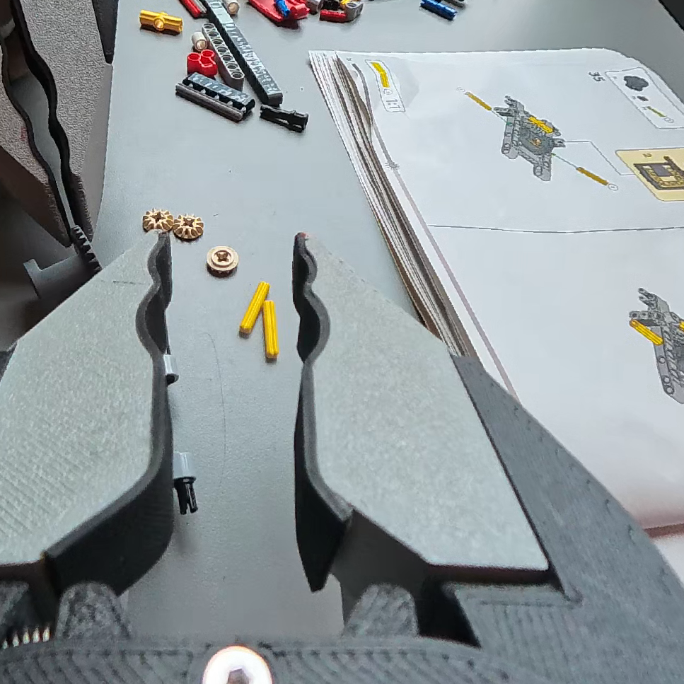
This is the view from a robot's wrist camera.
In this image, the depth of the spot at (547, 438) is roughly 88 mm.
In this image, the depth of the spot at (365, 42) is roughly 332 mm.
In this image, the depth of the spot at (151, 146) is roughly 247 mm.
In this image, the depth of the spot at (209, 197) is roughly 238 mm.
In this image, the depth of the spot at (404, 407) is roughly 88 mm.
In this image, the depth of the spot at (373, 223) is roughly 251 mm.
